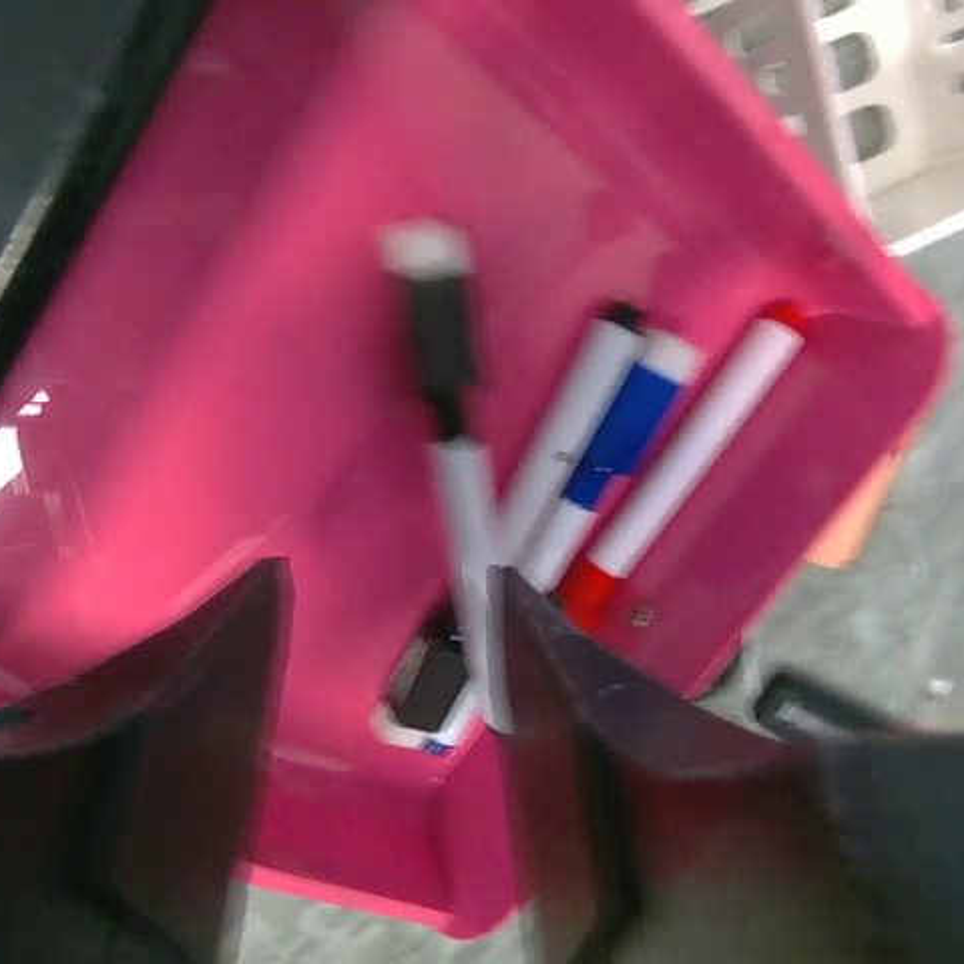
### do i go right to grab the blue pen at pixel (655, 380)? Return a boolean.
True

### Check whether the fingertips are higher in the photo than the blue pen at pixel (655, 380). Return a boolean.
False.

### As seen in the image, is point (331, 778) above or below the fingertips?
Below.

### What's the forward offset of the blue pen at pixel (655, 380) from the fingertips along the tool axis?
4.0 centimeters forward.

